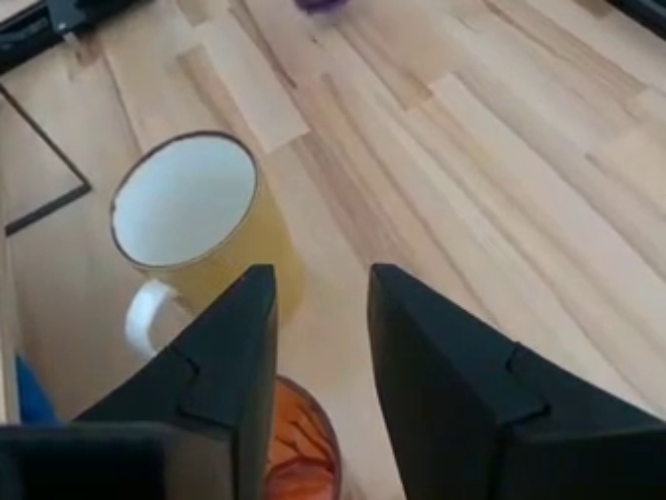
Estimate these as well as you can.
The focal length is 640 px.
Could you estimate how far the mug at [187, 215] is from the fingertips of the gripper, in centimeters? ~27.1 centimeters
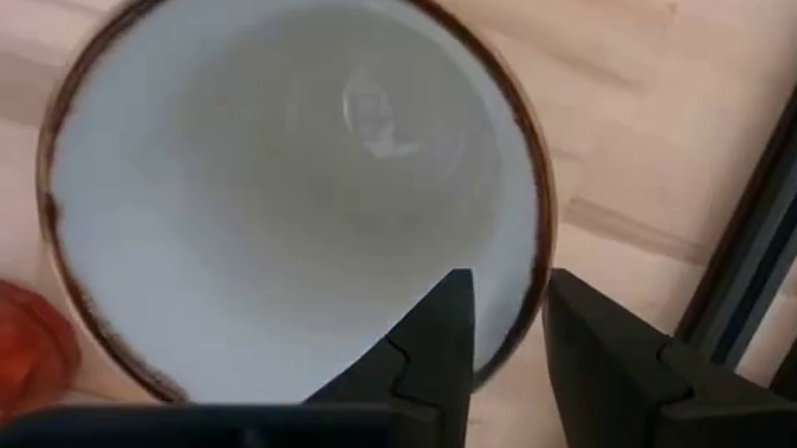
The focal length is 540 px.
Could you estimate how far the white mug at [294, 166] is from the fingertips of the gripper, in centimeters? ~12.8 centimeters
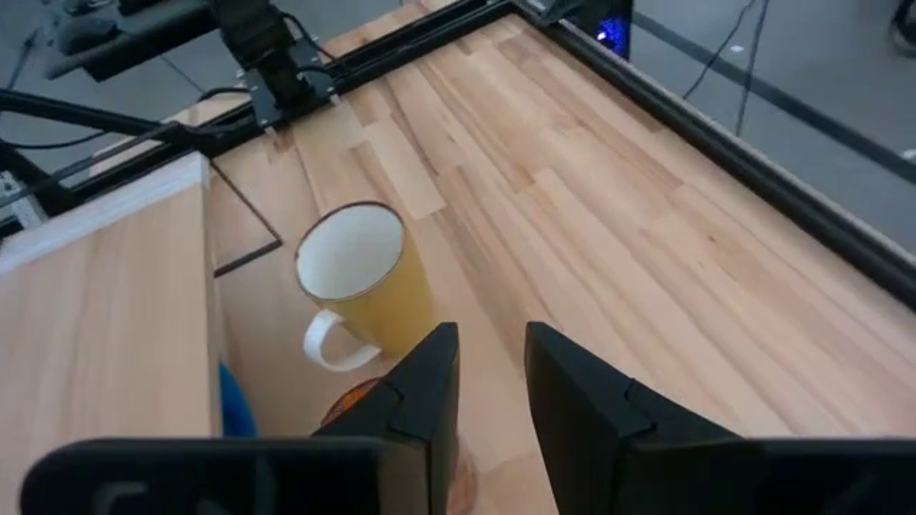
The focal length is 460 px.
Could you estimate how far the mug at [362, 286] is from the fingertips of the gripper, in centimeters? ~25.4 centimeters
